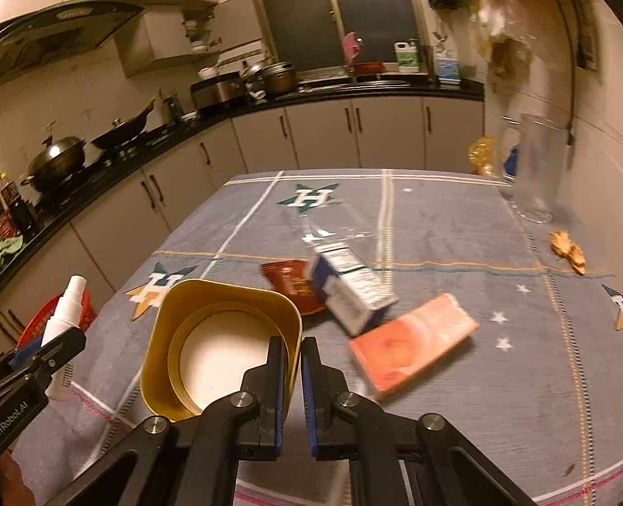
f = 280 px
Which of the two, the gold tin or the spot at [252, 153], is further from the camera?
The spot at [252, 153].

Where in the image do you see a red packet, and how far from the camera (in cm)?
[290, 283], 25.3 cm

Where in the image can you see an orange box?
[413, 342]

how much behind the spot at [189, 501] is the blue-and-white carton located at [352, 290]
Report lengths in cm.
About 17.8 cm.

